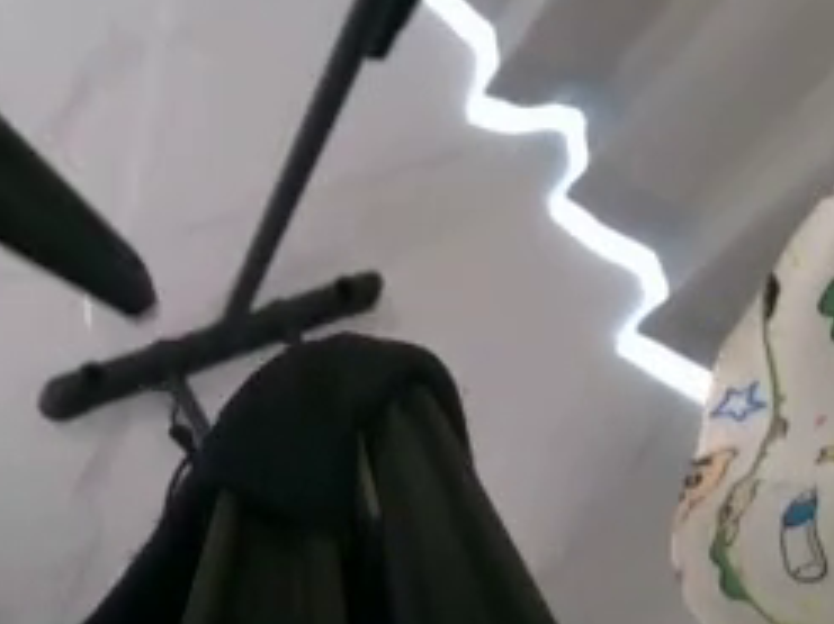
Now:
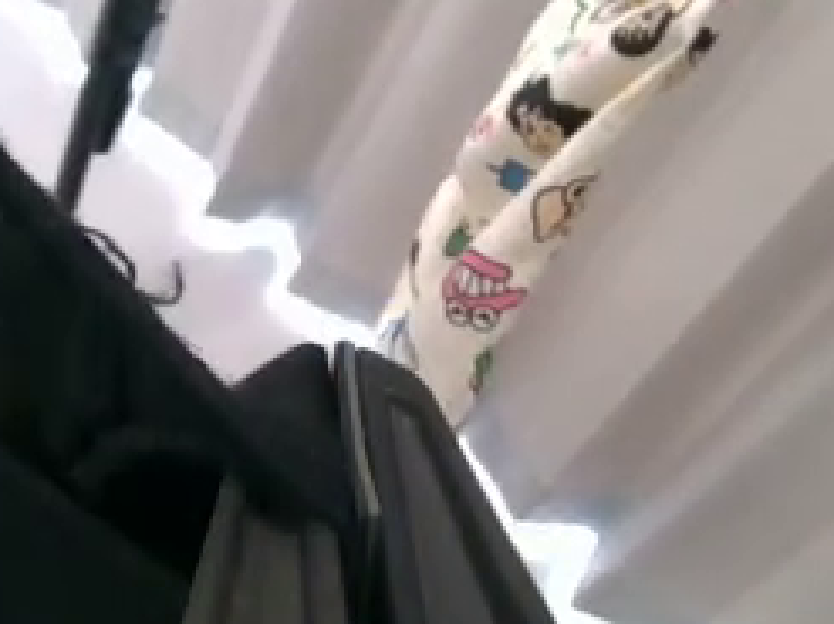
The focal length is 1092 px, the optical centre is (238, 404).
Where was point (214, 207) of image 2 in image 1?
[497, 86]
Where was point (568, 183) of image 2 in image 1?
out of view
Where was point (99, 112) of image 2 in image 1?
[375, 17]
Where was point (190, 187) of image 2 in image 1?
[471, 58]
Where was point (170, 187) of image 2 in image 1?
[447, 55]
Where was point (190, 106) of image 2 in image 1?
out of view
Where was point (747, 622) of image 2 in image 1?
out of view
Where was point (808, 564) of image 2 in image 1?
out of view
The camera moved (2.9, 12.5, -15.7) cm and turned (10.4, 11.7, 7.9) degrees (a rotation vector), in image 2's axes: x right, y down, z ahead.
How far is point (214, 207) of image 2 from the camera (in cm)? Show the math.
Match in image 1: (497, 86)
Lens distortion: small
With the camera's turn undone = (497, 86) rotated by (-10.4, -11.7, -7.9) degrees = (234, 282)
Parallax in y = 282 - 207 = 75 px
Pixels from centre = 282 - 404 = -122 px
Depth = (focal length · move down - pixels from centre · move ahead) / parallax = (1092 · 12.5 - (-122) · (-15.7)) / 75 = (13650 - 1915.4) / 75 = 11734.6 / 75 = 156.5 cm
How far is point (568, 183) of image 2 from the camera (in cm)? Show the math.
Match in image 1: out of view, so can't triangulate
Estimated depth ≈ 48.5 cm
